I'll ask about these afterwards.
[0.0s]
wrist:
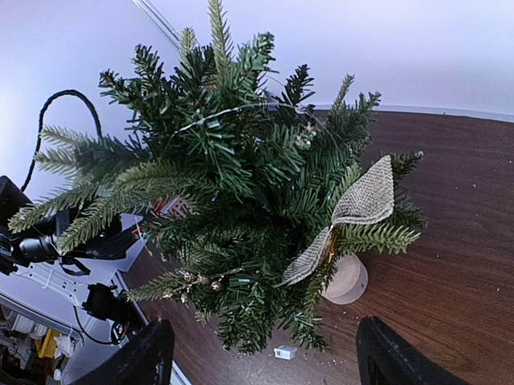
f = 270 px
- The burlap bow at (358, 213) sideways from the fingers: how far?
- right: 0.056 meters
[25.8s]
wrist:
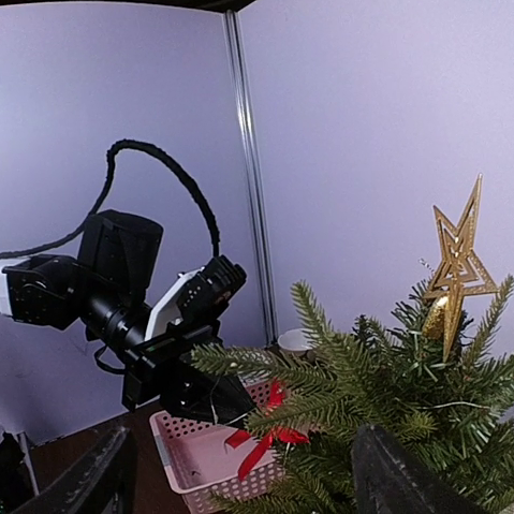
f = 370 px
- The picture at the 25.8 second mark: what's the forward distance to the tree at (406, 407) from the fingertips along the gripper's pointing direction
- 0.071 meters
